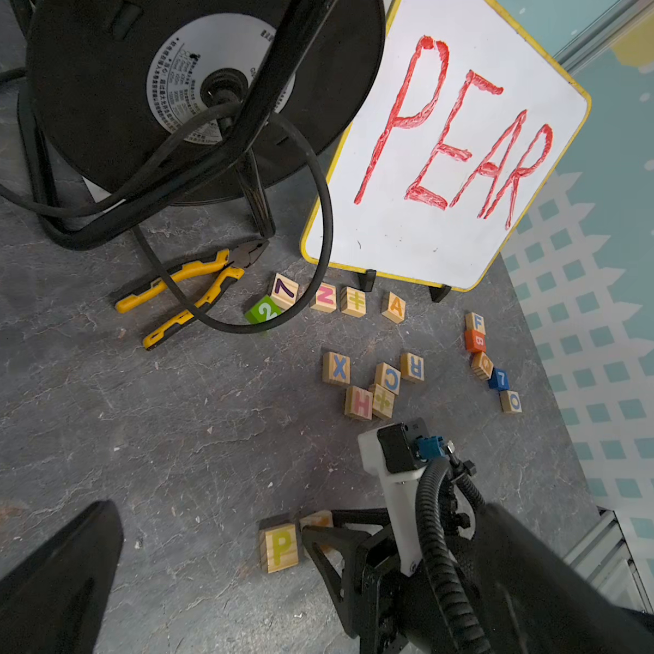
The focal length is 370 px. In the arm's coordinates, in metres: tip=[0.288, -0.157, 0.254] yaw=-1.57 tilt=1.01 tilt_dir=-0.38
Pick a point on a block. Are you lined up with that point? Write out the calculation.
Block: pixel (411, 364)
Where the gripper would land, going straight down: (137, 506)
Offset right in the image ~ 0.311 m
Offset up in the image ~ 0.154 m
Image right, in the arm's axes = (cos(yaw), sin(yaw)) = (cos(-1.57), sin(-1.57)) = (0.001, -1.000)
Image up, in the arm's axes = (-sin(yaw), cos(yaw)) = (1.000, 0.001)
Move = offset right * image right + offset up * image up = 0.311 * (0.001, -1.000) + 0.154 * (1.000, 0.001) = (0.154, -0.311) m
Target = tip + move = (0.288, -0.157) + (0.154, -0.311) = (0.442, -0.468) m
Distance to move = sqrt(0.154**2 + (-0.311)**2) = 0.347 m
Lined up (within 0.02 m)? 0.347 >= 0.02, so no
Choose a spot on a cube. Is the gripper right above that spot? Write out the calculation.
Cube: pixel (284, 287)
Where the gripper would land, going straight down: (137, 506)
Offset right in the image ~ 0.119 m
Offset up in the image ~ 0.206 m
Image right, in the arm's axes = (cos(yaw), sin(yaw)) = (cos(-1.57), sin(-1.57)) = (0.001, -1.000)
Image up, in the arm's axes = (-sin(yaw), cos(yaw)) = (1.000, 0.001)
Move = offset right * image right + offset up * image up = 0.119 * (0.001, -1.000) + 0.206 * (1.000, 0.001) = (0.206, -0.119) m
Target = tip + move = (0.288, -0.157) + (0.206, -0.119) = (0.494, -0.276) m
Distance to move = sqrt(0.206**2 + (-0.119)**2) = 0.238 m
Lined up (within 0.02 m)? 0.238 >= 0.02, so no
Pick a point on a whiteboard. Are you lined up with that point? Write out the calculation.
Whiteboard: pixel (451, 151)
Where the gripper would land, going straight down: (137, 506)
Offset right in the image ~ 0.256 m
Offset up in the image ~ 0.344 m
Image right, in the arm's axes = (cos(yaw), sin(yaw)) = (cos(-1.57), sin(-1.57)) = (0.001, -1.000)
Image up, in the arm's axes = (-sin(yaw), cos(yaw)) = (1.000, 0.001)
Move = offset right * image right + offset up * image up = 0.256 * (0.001, -1.000) + 0.344 * (1.000, 0.001) = (0.344, -0.256) m
Target = tip + move = (0.288, -0.157) + (0.344, -0.256) = (0.632, -0.413) m
Distance to move = sqrt(0.344**2 + (-0.256)**2) = 0.429 m
Lined up (within 0.02 m)? 0.429 >= 0.02, so no
